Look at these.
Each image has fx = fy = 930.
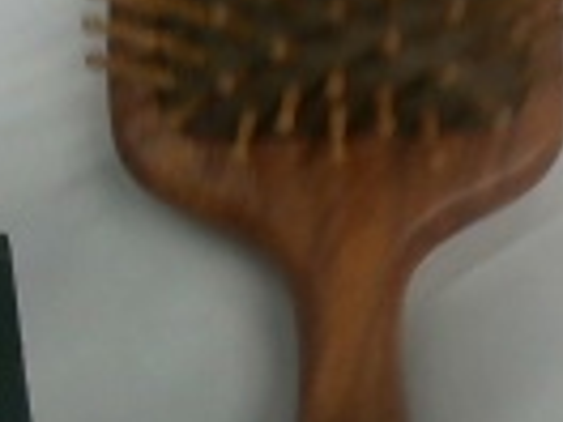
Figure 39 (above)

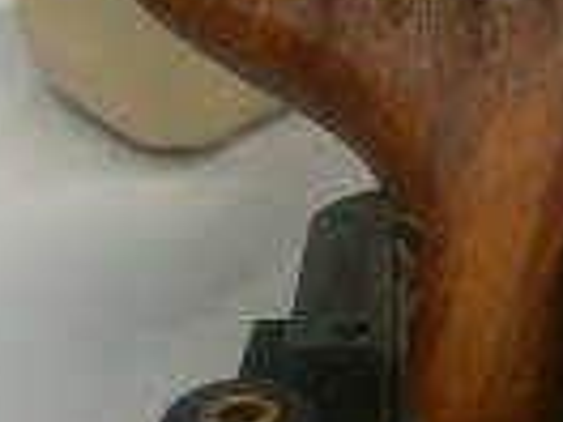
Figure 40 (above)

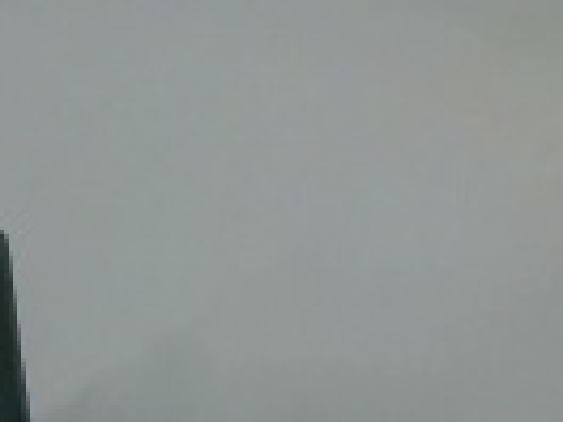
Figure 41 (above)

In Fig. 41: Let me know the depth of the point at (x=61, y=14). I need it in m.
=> 0.245
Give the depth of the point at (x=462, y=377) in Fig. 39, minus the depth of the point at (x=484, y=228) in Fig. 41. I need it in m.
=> -0.030
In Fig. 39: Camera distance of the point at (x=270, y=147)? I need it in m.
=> 0.159
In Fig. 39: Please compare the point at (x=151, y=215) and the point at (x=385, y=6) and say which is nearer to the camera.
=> point at (x=385, y=6)
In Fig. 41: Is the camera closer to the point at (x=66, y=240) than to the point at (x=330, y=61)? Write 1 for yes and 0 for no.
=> 1
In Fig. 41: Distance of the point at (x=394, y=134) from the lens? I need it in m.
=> 0.215
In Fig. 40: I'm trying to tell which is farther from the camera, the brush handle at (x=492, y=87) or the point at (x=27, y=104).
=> point at (x=27, y=104)
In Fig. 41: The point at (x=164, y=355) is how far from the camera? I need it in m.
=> 0.172
